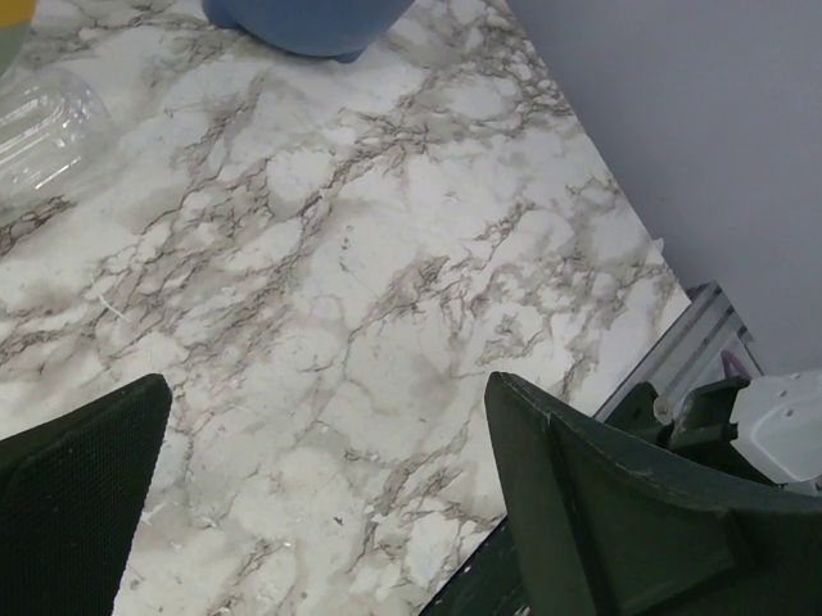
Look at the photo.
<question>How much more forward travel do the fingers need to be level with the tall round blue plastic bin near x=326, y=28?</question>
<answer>About 37.4 cm.</answer>
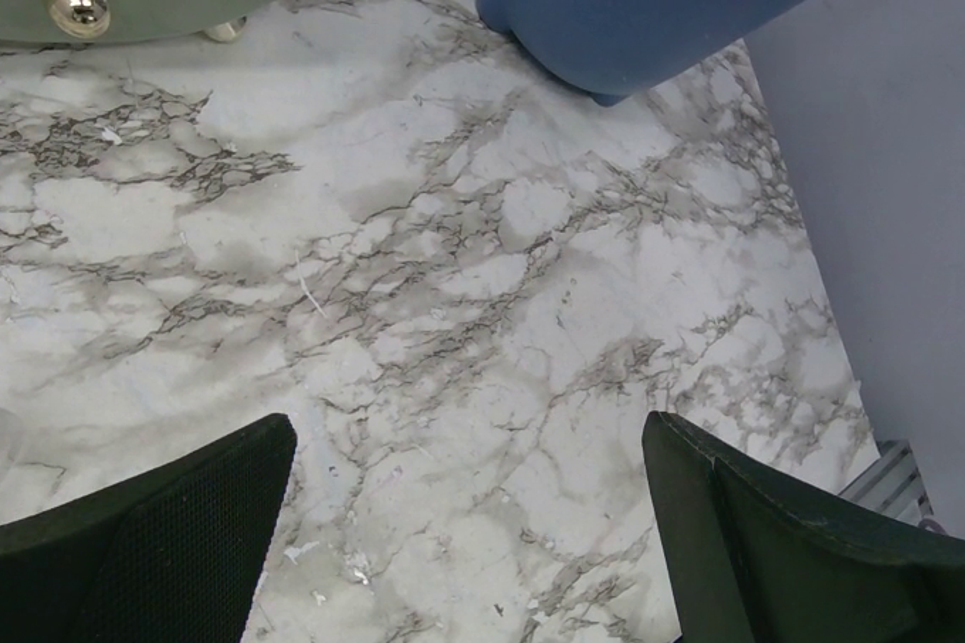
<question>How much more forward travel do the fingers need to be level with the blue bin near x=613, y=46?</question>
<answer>About 34.8 cm.</answer>
